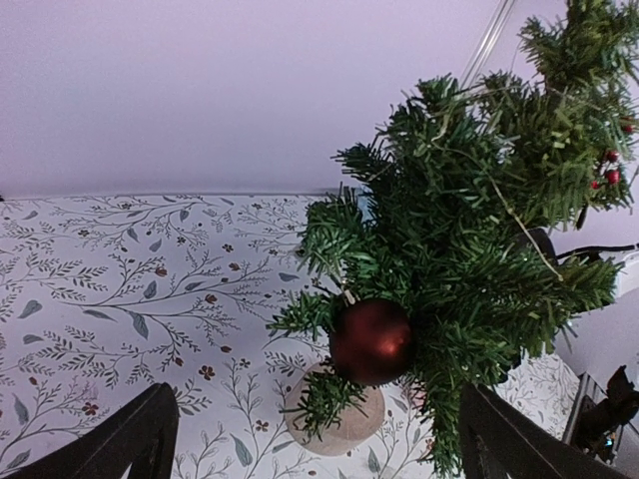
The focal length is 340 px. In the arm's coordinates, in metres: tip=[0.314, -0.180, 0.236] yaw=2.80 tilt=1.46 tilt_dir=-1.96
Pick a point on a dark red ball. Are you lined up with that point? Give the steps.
Dark red ball: at (371, 343)
Going straight down, the gripper lands: below the picture
Gap right in the picture ≈ 0.037 m
Gap up in the picture ≈ 0.054 m
Picture right, in the arm's axes = (cos(yaw), sin(yaw)) = (cos(2.80), sin(2.80)) = (-0.942, 0.335)
Picture up, in the arm's axes = (-sin(yaw), cos(yaw)) = (-0.335, -0.942)
Move = gap right · picture right + gap up · picture up = 0.037 · (-0.942, 0.335) + 0.054 · (-0.335, -0.942) = (-0.053, -0.038) m
Goal = tip + move = (0.314, -0.180) + (-0.053, -0.038) = (0.261, -0.218) m
Length of the move = √((-0.053)² + (-0.038)²) = 0.065 m
Lined up (within 0.02 m)? 0.065 ≥ 0.02, so no
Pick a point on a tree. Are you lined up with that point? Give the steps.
Tree: at (504, 157)
Going straight down, the gripper lands: below the picture
Gap right in the picture ≈ 0.056 m
Gap up in the picture ≈ 0.081 m
Picture right, in the arm's axes = (cos(yaw), sin(yaw)) = (cos(2.80), sin(2.80)) = (-0.942, 0.335)
Picture up, in the arm's axes = (-sin(yaw), cos(yaw)) = (-0.335, -0.942)
Move = gap right · picture right + gap up · picture up = 0.056 · (-0.942, 0.335) + 0.081 · (-0.335, -0.942) = (-0.080, -0.058) m
Goal = tip + move = (0.314, -0.180) + (-0.080, -0.058) = (0.234, -0.238) m
Length of the move = √((-0.080)² + (-0.058)²) = 0.099 m
Lined up (within 0.02 m)? 0.099 ≥ 0.02, so no
